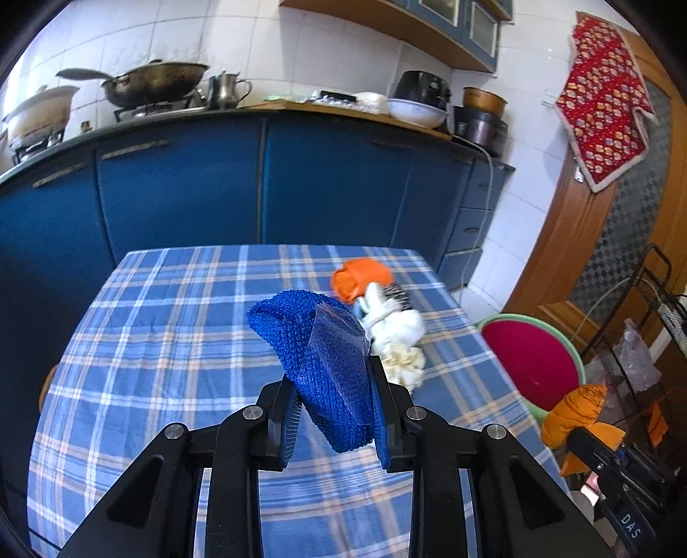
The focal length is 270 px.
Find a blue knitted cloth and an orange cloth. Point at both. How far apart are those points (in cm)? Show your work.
Blue knitted cloth: at (320, 345), depth: about 9.2 cm
Orange cloth: at (351, 280), depth: about 34.8 cm
Difference across the image: about 4.4 cm
Depth difference = 34.8 - 9.2 = 25.6 cm
Distance = sqrt(difference across the image^2 + depth difference^2) = sqrt(4.4^2 + 25.6^2) = 26.0 cm
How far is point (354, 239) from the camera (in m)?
0.82
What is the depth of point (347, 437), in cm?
9.2
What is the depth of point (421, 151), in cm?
73.4
